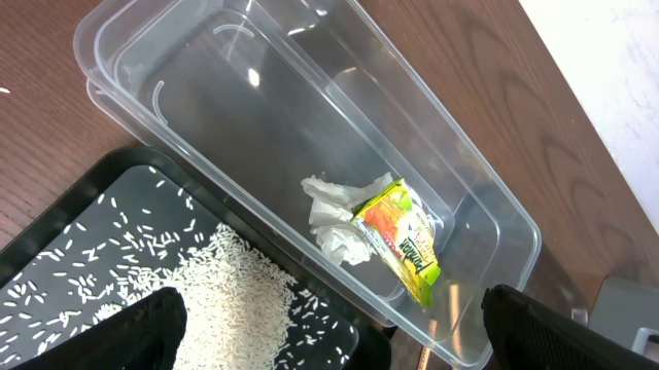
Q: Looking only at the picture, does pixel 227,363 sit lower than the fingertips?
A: yes
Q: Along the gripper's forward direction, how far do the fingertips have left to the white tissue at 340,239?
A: 5.8 in
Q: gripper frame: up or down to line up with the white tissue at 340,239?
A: down
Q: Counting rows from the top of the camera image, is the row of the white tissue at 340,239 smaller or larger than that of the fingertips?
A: smaller
